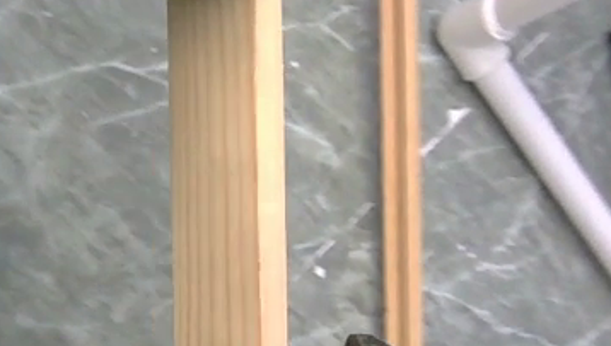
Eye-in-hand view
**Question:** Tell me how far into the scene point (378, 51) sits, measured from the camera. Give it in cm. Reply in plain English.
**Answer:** Depth: 51.6cm.

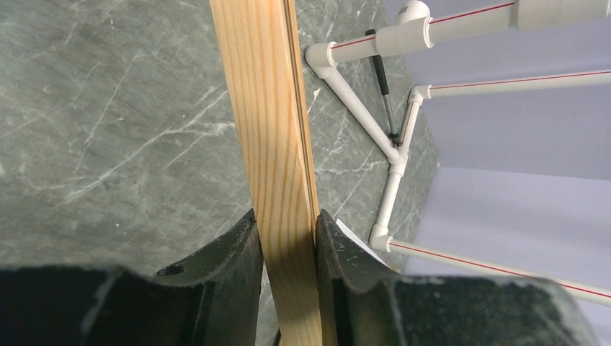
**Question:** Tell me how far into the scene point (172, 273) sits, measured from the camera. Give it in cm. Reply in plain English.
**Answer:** Depth: 7.0cm.

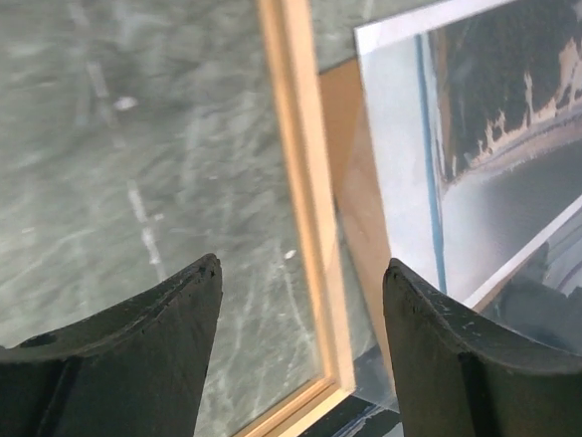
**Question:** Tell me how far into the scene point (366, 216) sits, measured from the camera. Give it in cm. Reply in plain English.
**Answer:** Depth: 31.8cm.

